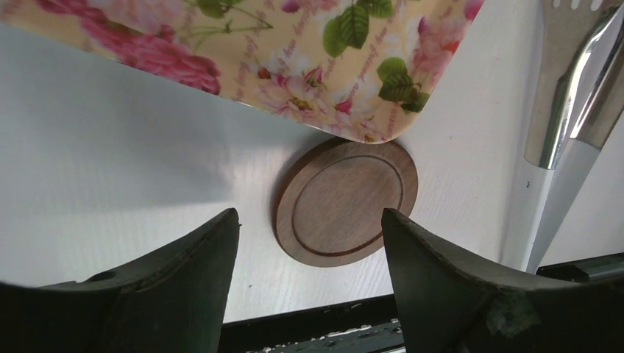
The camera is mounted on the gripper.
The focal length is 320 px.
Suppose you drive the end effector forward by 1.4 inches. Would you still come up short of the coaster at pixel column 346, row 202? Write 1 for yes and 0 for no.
0

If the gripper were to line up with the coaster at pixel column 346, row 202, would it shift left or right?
Right.

